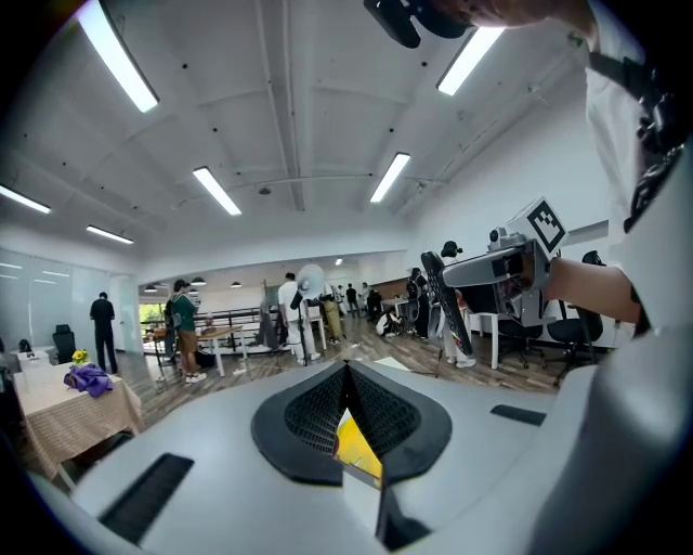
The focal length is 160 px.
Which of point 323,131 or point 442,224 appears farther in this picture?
point 442,224

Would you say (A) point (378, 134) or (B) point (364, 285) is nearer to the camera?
(A) point (378, 134)

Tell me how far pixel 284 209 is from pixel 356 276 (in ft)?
10.816

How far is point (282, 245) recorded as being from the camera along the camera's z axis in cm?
367.7

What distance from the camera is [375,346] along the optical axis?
3.331 meters

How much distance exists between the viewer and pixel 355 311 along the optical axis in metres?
5.512

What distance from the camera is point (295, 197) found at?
10.844 feet

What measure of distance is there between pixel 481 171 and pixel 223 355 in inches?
262.30

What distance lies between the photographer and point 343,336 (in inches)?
170.54

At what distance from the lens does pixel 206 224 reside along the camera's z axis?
10.771 ft

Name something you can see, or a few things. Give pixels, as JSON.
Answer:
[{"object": "yellow sheet", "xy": [358, 447]}]

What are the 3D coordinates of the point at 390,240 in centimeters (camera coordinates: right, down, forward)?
(117.8, -106.1, 420.8)

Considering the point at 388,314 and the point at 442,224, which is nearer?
the point at 442,224

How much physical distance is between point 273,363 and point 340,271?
12.156ft

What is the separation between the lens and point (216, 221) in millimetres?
3344

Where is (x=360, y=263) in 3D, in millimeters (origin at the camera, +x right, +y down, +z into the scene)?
(506, -579, 5895)

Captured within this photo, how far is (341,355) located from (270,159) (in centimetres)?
389.3

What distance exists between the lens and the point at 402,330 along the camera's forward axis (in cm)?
393.5
